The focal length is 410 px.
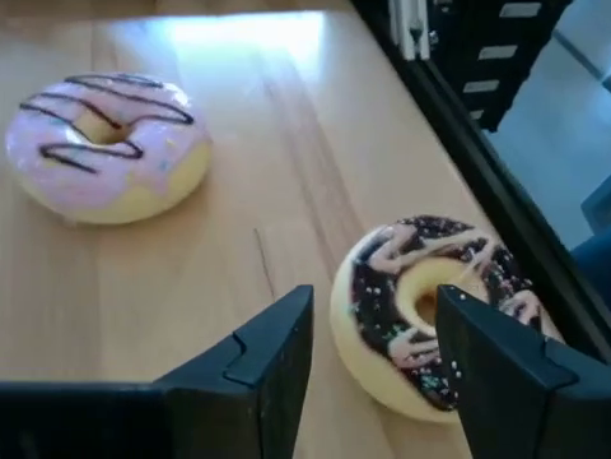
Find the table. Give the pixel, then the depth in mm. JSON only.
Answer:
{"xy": [185, 281], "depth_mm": 171}

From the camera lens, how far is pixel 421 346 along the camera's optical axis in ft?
0.425

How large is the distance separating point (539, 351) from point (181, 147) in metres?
0.159

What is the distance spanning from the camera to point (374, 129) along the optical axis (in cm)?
23.1

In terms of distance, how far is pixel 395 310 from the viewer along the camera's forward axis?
0.450ft

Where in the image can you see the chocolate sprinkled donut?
(432, 306)

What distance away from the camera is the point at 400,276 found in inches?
5.74

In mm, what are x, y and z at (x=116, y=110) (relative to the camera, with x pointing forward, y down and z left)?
(186, -52, 81)

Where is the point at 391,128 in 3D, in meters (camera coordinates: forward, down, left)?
(0.233, -0.058, -0.049)

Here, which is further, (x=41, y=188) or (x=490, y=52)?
(x=490, y=52)

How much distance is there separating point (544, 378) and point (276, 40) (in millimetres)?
265

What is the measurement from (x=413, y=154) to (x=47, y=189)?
170mm

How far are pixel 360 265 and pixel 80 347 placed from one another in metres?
0.105

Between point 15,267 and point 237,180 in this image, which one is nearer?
point 15,267

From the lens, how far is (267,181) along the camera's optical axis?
0.204 meters

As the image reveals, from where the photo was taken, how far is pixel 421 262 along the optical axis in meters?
0.151

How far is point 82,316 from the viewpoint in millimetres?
160

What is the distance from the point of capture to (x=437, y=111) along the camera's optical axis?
23.5 cm

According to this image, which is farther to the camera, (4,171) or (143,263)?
(4,171)
